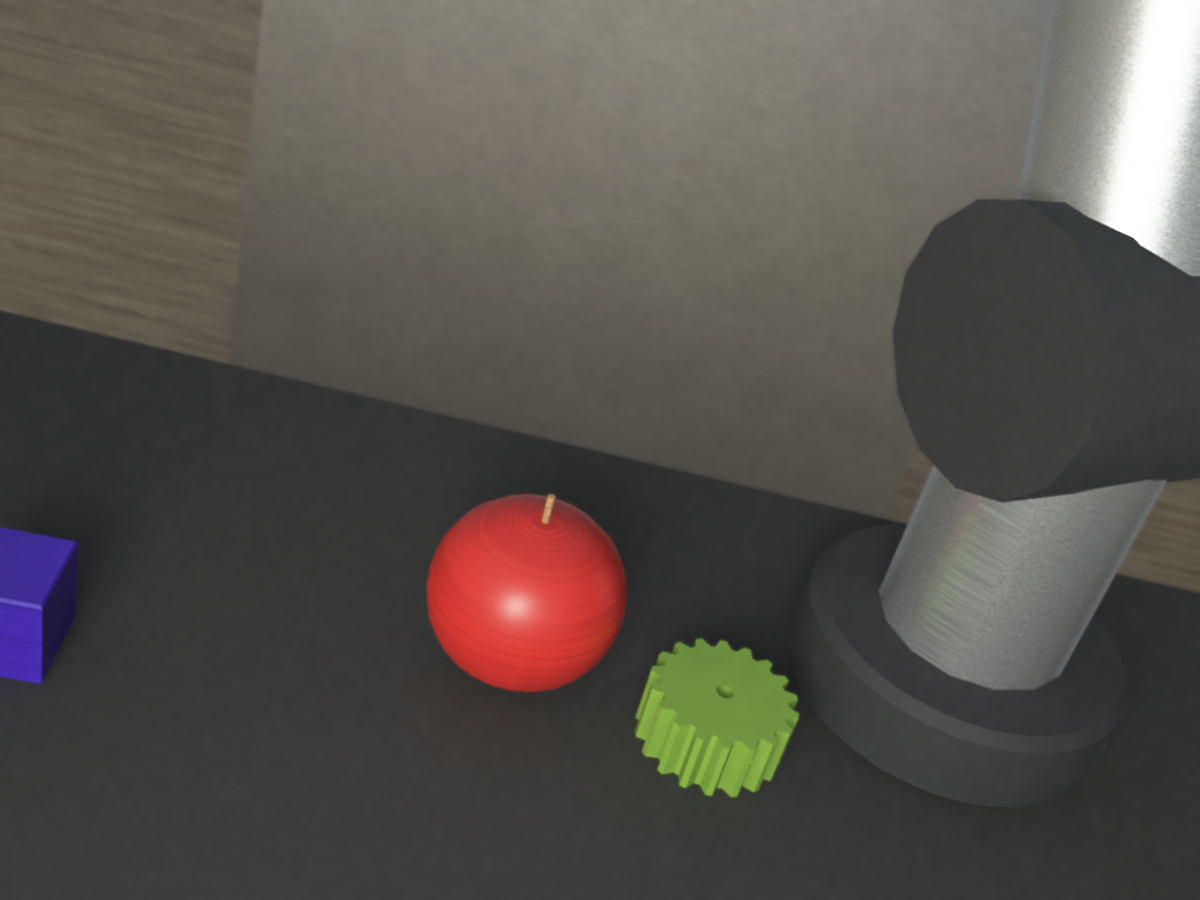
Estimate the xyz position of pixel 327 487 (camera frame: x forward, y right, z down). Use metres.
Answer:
(0.569, -0.106, 0.015)

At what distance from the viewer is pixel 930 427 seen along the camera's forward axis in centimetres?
47.0

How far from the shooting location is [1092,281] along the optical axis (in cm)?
40.5

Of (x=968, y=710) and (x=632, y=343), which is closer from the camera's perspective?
(x=968, y=710)

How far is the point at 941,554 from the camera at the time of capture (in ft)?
1.61

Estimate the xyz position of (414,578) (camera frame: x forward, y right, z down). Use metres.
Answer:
(0.536, -0.068, 0.047)

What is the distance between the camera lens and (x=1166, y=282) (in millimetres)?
418

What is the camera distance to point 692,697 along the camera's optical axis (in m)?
0.48

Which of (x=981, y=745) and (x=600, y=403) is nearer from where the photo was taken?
(x=981, y=745)

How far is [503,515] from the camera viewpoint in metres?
0.48

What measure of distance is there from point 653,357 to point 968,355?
1260 millimetres

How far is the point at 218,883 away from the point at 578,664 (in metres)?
0.13

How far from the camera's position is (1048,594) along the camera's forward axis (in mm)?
479

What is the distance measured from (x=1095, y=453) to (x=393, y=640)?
241 millimetres

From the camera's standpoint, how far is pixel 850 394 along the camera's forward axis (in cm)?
171.4

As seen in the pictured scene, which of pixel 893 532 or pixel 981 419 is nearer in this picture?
pixel 981 419

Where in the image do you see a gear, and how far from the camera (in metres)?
(716,717), 0.478 metres

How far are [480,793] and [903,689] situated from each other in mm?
147
